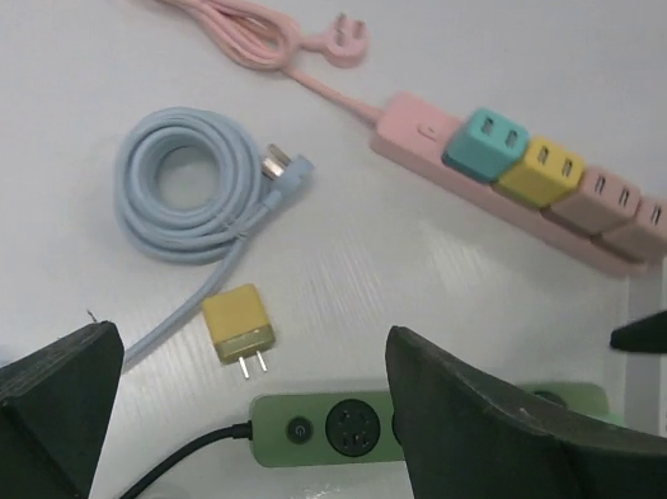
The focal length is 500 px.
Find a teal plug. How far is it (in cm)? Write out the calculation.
Location: (487, 145)
Opposite edges: (471, 177), (502, 116)
Span in the image = sqrt((502 - 471)^2 + (177 - 116)^2) = 68 px
Physical span ≈ 4.8 cm
Depth = focal length * physical span / span in the image = 500 * 4.8 / 68 = 35.3 cm
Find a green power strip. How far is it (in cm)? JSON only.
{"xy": [299, 428], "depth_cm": 32.3}
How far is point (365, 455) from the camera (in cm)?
32.5
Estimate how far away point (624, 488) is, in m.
0.048
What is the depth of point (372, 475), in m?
0.348
